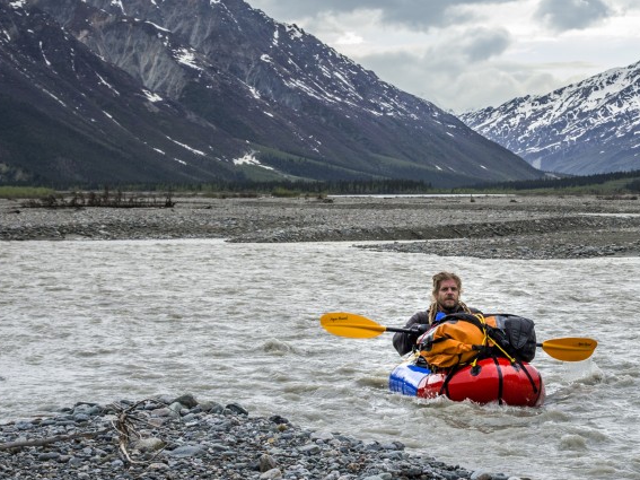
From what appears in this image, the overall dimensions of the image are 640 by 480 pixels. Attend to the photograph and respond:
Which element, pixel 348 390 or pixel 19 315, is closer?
pixel 348 390

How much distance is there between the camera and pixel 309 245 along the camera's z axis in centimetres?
5102

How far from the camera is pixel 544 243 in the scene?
49474mm

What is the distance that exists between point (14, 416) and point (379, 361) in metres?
7.44

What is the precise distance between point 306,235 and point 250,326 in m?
33.3

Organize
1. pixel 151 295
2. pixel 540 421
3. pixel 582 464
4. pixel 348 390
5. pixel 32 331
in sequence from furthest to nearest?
pixel 151 295 → pixel 32 331 → pixel 348 390 → pixel 540 421 → pixel 582 464

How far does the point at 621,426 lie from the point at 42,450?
755 cm

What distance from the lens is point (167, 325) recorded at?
78.0 ft

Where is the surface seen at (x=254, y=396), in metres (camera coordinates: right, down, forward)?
(-1.00, 2.47, 15.93)

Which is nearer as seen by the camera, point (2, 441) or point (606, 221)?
point (2, 441)

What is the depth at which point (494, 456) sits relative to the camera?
40.3ft

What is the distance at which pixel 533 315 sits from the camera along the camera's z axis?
80.8ft

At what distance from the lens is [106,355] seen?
1990 cm

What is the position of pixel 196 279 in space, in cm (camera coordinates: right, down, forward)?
(-407, 132, 3411)

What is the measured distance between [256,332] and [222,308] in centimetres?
411

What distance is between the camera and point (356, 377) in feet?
58.5

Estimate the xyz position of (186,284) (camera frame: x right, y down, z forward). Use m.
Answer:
(-4.22, 1.41, 32.74)

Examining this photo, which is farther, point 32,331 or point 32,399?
point 32,331

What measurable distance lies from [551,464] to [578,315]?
43.1 feet

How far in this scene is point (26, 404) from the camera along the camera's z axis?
15203 mm

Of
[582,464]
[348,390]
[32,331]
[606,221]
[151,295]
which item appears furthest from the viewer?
[606,221]

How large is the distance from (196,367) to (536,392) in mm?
6595

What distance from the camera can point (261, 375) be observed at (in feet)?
58.6
